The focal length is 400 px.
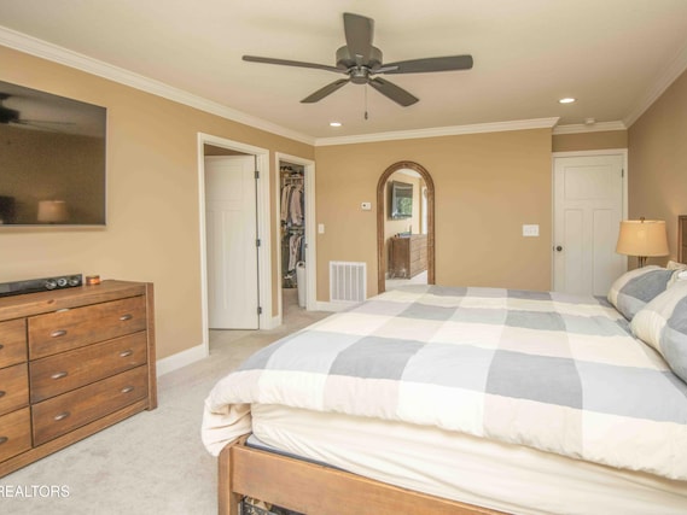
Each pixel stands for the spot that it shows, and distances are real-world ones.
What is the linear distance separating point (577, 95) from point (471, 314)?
2639mm

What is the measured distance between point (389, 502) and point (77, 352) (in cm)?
193

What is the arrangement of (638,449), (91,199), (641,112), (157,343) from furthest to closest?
(641,112) > (157,343) > (91,199) > (638,449)

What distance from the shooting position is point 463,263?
193 inches

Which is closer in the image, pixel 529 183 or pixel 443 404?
pixel 443 404

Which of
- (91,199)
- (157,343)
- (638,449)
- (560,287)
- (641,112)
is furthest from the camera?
(560,287)

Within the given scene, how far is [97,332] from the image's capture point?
2.41m

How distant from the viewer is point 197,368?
3538 millimetres

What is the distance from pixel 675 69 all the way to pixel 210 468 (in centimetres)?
402

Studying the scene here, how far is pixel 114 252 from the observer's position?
2.99 metres

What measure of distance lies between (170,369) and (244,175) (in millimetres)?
2252

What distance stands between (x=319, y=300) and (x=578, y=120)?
3.88 meters

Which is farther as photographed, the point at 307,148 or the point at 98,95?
the point at 307,148

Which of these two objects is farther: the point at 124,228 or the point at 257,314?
the point at 257,314

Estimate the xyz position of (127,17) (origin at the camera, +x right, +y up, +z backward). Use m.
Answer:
(-1.21, 1.34, -2.26)

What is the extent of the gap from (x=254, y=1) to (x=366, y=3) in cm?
59

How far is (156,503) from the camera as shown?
1.81m

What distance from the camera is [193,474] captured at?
202 cm

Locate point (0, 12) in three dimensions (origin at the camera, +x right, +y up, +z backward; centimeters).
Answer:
(-185, 132, -218)

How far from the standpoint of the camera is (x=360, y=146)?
211 inches

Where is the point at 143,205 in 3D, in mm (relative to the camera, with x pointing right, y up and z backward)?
(-1586, 412, -3200)

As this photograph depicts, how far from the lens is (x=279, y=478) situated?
5.03 ft

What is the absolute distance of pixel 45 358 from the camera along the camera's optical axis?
7.01 ft
